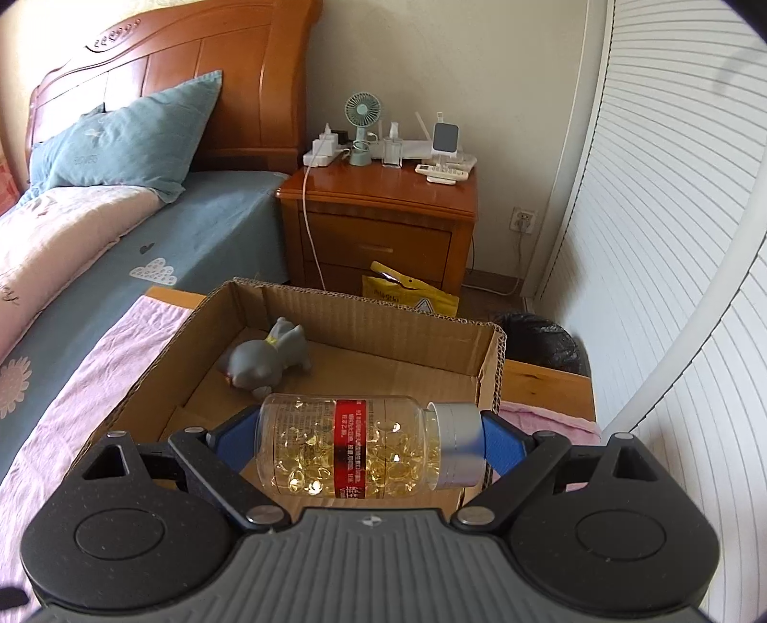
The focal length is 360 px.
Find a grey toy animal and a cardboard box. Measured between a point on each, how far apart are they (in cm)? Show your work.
Grey toy animal: at (254, 366), depth ≈ 26.3 cm
Cardboard box: at (366, 347), depth ≈ 32.5 cm
Gap in the image plane ≈ 8.6 cm
Depth gap = 32.5 - 26.3 = 6.2 cm
Distance = √(gap in the image plane² + depth gap²) = √(8.6² + 6.2²) = 10.6 cm
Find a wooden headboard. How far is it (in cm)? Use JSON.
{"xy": [254, 40], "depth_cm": 73.7}
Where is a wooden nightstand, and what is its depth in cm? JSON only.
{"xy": [371, 213], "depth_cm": 79.4}
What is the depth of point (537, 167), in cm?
96.9
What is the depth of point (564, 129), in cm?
85.2
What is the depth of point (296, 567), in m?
0.044
